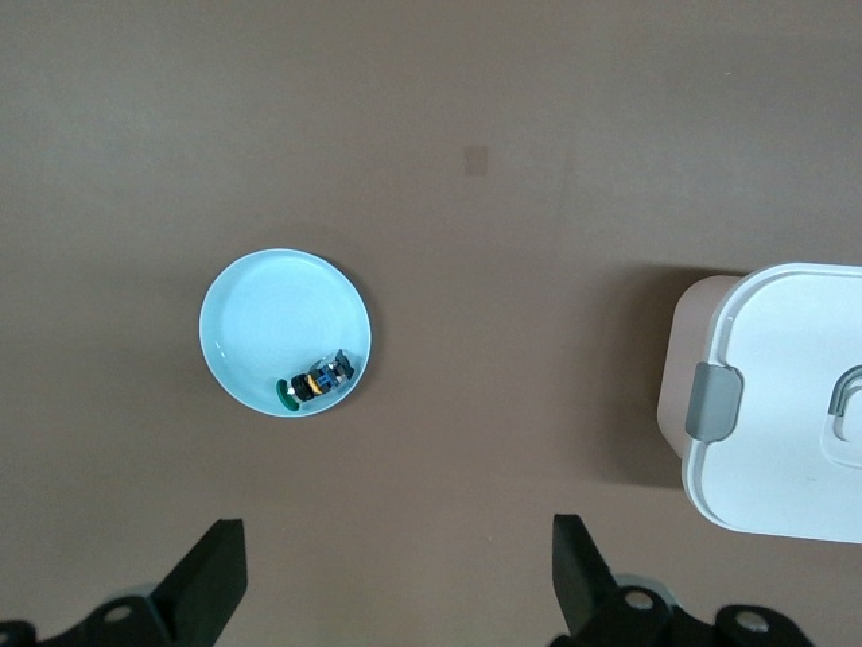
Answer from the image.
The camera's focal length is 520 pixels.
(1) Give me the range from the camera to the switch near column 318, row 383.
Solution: 55.8 cm
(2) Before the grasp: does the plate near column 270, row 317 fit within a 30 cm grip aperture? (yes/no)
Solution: Yes
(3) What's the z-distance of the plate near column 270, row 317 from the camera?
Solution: 57.0 cm
